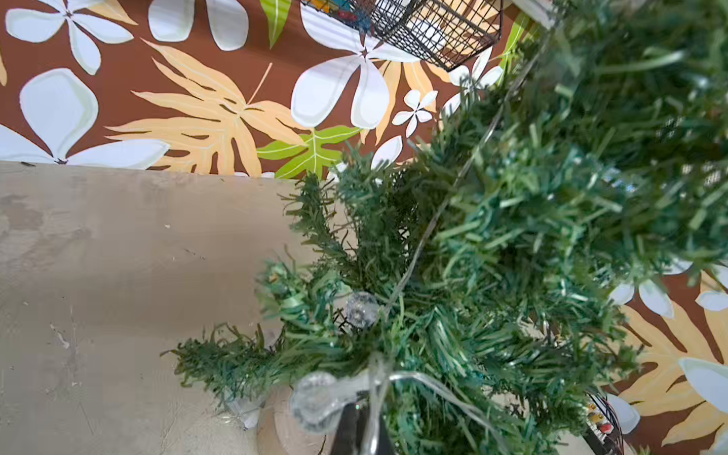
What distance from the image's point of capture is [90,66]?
0.360m

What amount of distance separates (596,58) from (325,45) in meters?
0.421

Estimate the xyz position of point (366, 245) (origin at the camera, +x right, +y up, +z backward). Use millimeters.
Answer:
(1, -8, -167)

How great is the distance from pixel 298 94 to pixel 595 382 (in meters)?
0.470

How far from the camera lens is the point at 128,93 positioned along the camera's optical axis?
1.298 ft

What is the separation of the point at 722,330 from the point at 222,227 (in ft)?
2.411

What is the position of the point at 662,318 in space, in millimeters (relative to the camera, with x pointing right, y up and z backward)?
(490, -141, -562)

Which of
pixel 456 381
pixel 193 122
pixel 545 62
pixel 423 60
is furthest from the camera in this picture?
pixel 423 60

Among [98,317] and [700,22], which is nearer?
[700,22]

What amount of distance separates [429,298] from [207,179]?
433mm

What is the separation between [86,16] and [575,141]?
0.437 m

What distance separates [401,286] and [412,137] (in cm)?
58.9

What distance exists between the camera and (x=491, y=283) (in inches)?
6.12

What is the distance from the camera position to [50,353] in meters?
0.272

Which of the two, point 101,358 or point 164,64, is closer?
point 101,358

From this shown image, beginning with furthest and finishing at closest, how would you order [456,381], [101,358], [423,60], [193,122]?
[423,60], [193,122], [101,358], [456,381]

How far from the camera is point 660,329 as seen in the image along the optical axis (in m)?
0.564

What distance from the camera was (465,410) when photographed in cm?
14.8

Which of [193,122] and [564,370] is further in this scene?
[193,122]

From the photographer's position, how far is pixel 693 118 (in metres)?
0.106

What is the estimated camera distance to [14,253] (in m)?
0.308

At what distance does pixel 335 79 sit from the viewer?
1.699 ft

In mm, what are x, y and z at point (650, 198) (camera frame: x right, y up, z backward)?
(93, 9, -111)
